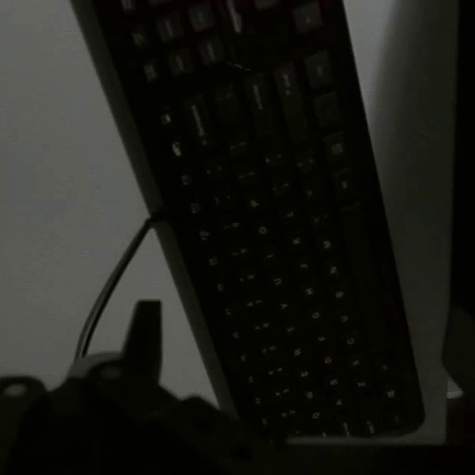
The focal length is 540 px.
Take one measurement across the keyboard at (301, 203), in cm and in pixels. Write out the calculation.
Actual span ≈ 14.8 cm
Endpoints: (159, 232), (379, 188)
Span in pixels = √((379 - 159)² + (232 - 188)²) = 224 px
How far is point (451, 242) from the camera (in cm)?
37.8
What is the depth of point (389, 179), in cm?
35.9
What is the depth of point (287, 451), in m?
0.085
